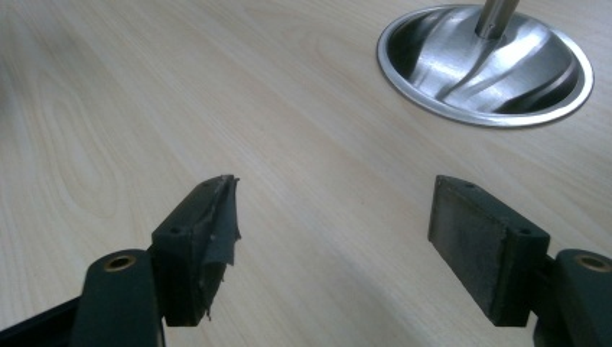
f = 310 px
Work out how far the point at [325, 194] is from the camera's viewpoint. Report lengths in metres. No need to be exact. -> 0.18 metres
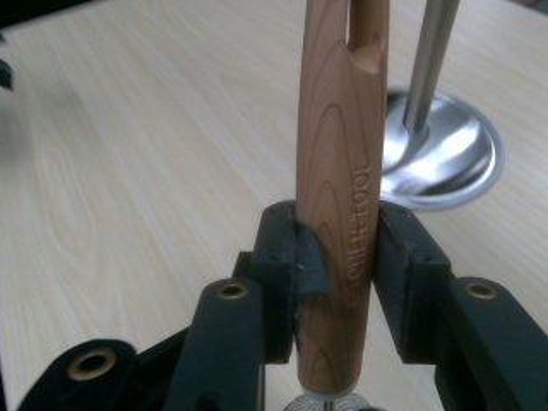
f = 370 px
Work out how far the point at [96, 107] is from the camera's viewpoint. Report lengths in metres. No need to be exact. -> 0.38 metres
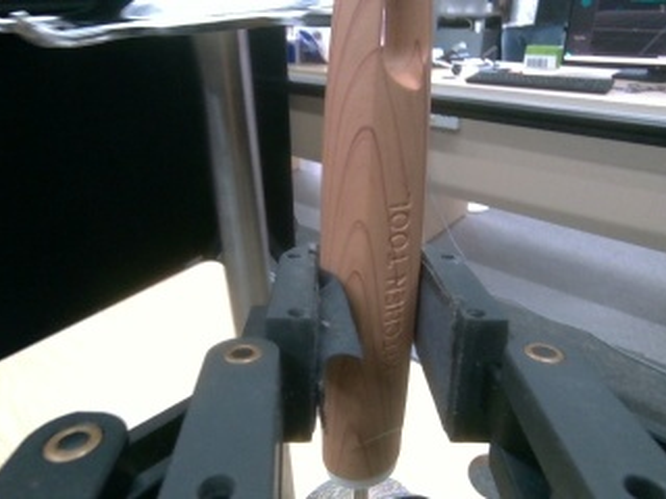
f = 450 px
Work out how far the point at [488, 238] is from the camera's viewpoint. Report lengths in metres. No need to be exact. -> 1.98 metres
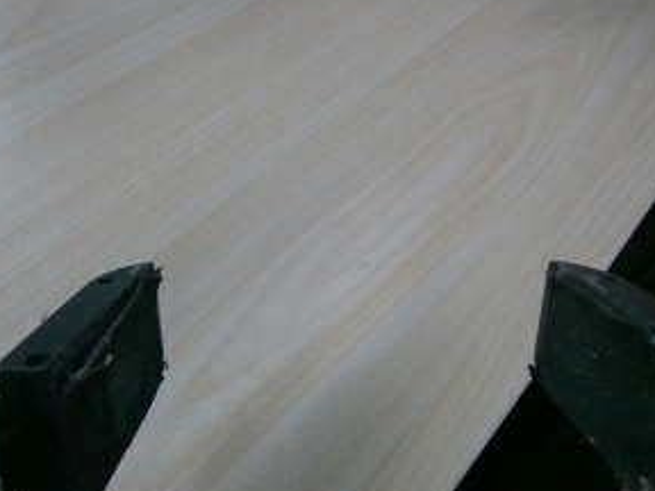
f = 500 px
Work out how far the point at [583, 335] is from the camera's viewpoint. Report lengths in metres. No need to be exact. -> 0.08 metres
